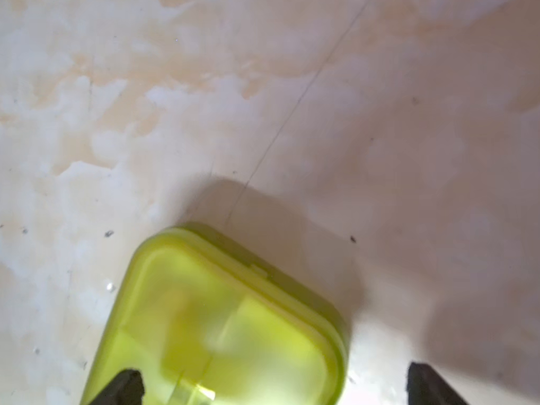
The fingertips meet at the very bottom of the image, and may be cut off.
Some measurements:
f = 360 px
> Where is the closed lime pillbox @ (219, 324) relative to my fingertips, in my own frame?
1.4 cm left; 1.5 cm up; 0.9 cm forward.
